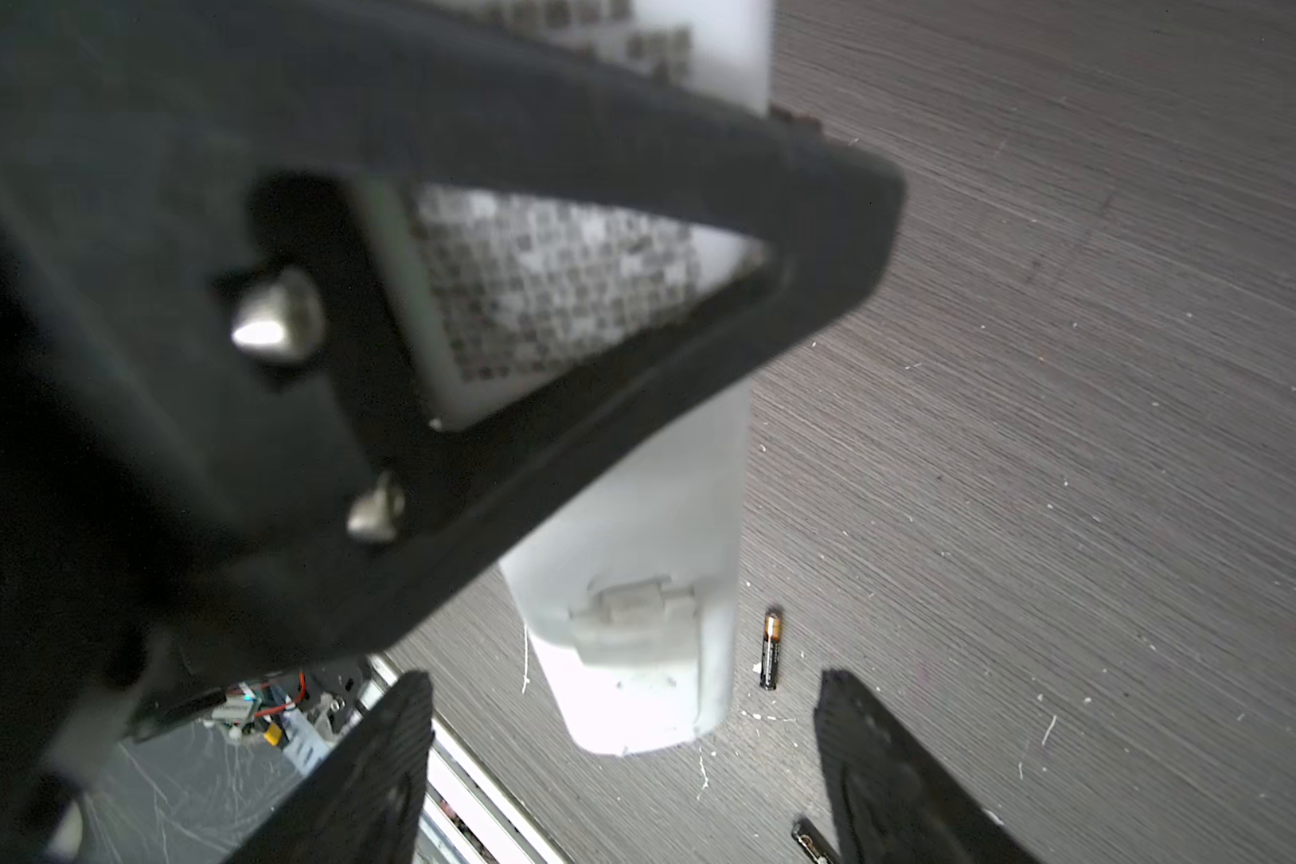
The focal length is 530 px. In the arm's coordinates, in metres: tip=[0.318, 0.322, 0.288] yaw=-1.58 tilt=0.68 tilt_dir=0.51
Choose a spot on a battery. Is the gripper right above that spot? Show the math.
Battery: at (771, 616)
Where the gripper would land: (778, 521)
Offset right in the picture ~ -0.005 m
Offset up in the picture ~ -0.056 m
Picture right, in the arm's axes = (cos(yaw), sin(yaw)) = (cos(-1.58), sin(-1.58)) = (-0.009, -1.000)
Picture up, in the arm's axes = (-sin(yaw), cos(yaw)) = (1.000, -0.009)
Move = offset right * picture right + offset up * picture up = -0.005 * (-0.009, -1.000) + (-0.056) * (1.000, -0.009) = (-0.056, 0.006) m
New position = tip + move = (0.318, 0.322) + (-0.056, 0.006) = (0.262, 0.328) m
Distance to move = sqrt((-0.056)**2 + 0.006**2) = 0.056 m
Lined up (within 0.02 m)? 0.056 >= 0.02, so no
